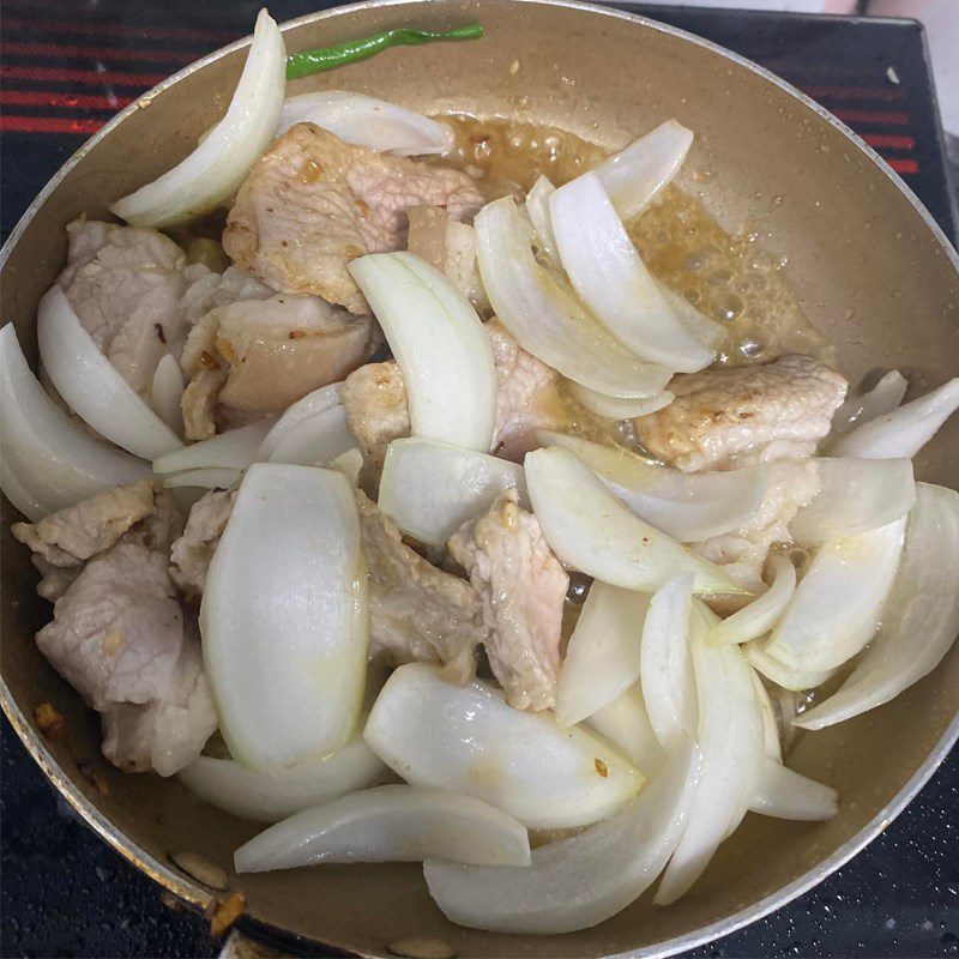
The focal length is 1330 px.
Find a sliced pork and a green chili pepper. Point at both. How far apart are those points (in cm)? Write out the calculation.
Sliced pork: pixel (124, 625), depth ≈ 31.1 cm
Green chili pepper: pixel (371, 47), depth ≈ 37.8 cm
Gap across the image ≈ 16.5 cm
Depth gap = 37.8 − 31.1 = 6.7 cm
Distance = √(gap across the image² + depth gap²) = √(16.5² + 6.7²) = 17.8 cm
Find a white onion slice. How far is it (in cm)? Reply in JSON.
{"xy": [287, 616], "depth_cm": 30.2}
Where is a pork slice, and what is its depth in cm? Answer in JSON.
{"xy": [331, 210], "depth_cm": 35.3}
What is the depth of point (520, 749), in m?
0.31
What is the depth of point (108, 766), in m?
0.31
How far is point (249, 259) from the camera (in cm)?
34.1
